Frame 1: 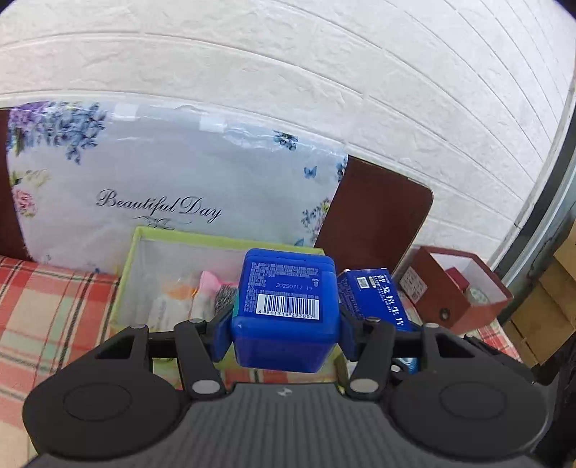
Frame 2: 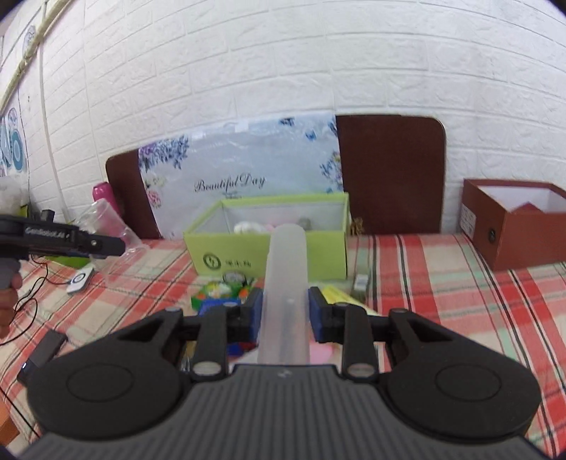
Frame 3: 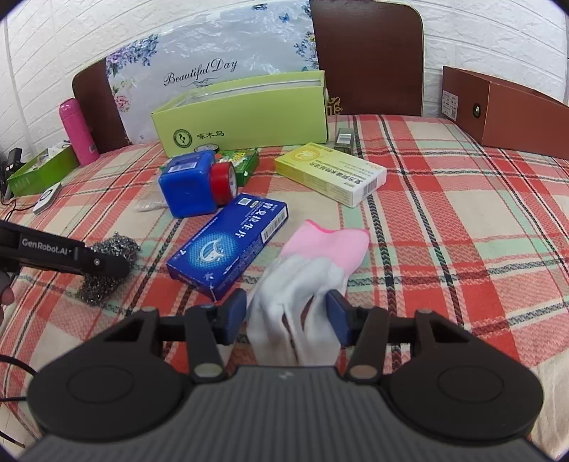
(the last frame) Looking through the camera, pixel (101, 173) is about 44 cm away.
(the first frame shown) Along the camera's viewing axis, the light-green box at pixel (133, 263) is 29 cm out.
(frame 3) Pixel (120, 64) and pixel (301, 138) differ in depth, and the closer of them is pixel (301, 138).
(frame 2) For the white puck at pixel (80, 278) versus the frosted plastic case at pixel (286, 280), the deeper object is the white puck.
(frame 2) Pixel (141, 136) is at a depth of 57 cm.
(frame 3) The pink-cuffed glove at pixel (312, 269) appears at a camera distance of 15 cm.
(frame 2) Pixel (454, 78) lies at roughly 37 cm from the camera.
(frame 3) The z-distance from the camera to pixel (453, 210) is 23 cm.
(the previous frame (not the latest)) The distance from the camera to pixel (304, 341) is 11 cm.
